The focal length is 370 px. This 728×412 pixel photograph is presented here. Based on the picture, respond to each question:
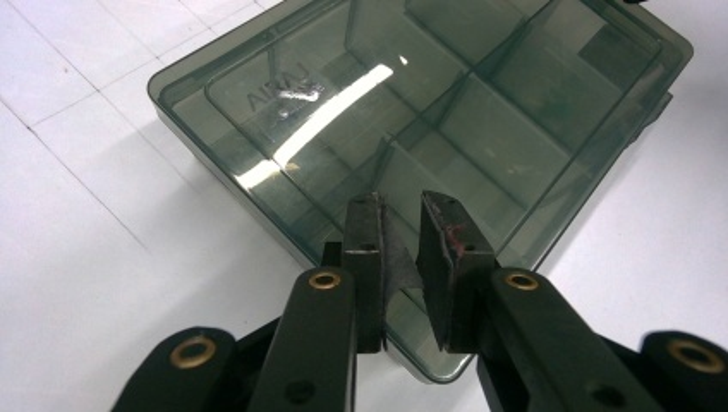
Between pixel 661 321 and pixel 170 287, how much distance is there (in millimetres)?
216

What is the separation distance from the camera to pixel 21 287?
13.3cm

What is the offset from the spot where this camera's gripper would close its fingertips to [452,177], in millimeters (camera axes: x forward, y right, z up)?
(60, 31, 21)

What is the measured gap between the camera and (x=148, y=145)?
16.0 cm

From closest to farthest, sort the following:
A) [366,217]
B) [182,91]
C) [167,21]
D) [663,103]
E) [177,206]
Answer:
[366,217]
[182,91]
[177,206]
[167,21]
[663,103]

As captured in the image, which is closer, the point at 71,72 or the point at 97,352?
the point at 97,352

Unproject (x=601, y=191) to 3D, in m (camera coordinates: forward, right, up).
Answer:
(0.193, 0.123, 0.008)

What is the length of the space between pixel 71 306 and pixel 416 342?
124 millimetres

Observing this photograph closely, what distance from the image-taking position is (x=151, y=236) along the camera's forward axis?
0.483 ft

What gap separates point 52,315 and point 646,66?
26.9 cm

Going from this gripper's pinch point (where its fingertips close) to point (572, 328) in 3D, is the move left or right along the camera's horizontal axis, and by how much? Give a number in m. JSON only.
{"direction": "right", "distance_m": 0.023}

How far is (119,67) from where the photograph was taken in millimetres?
171

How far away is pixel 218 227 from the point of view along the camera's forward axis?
0.153 metres

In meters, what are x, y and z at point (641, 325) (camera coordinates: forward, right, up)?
(0.170, 0.127, -0.054)

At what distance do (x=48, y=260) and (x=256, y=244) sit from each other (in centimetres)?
7.5

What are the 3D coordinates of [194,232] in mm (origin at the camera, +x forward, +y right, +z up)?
(150, -69, -11)

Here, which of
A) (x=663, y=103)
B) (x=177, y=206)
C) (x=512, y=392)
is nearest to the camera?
(x=512, y=392)

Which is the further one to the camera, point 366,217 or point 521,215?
point 521,215

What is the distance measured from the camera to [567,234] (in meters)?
0.180

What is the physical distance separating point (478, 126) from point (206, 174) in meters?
0.120

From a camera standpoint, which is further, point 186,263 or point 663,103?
point 663,103

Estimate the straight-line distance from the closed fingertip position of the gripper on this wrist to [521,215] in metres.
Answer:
0.086

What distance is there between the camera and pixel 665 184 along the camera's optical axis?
202mm

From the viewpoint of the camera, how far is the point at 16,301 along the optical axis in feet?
0.431

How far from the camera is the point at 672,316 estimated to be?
17.4 centimetres

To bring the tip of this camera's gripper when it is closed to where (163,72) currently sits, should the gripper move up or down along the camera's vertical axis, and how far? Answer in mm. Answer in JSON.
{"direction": "up", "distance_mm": 52}

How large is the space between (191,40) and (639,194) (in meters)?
0.244
